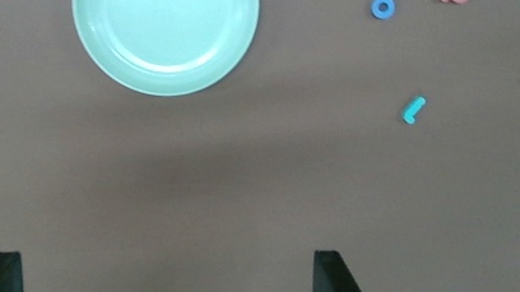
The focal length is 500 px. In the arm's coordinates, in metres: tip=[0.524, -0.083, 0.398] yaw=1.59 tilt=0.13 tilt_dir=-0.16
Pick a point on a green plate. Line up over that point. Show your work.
Green plate: pixel (167, 0)
Spot straight below the gripper: (199, 52)
Gap right in the picture ≈ -0.034 m
Gap up in the picture ≈ 0.059 m
Picture right, in the arm's axes = (cos(yaw), sin(yaw)) = (cos(1.59), sin(1.59)) = (-0.019, 1.000)
Picture up, in the arm's axes = (-sin(yaw), cos(yaw)) = (-1.000, -0.019)
Move = gap right · picture right + gap up · picture up = -0.034 · (-0.019, 1.000) + 0.059 · (-1.000, -0.019) = (-0.058, -0.035) m
Target = tip + move = (0.524, -0.083) + (-0.058, -0.035) = (0.466, -0.118) m
Distance to move = √((-0.058)² + (-0.035)²) = 0.068 m
Lined up to begin with (within 0.02 m)? 0.068 ≥ 0.02, so no
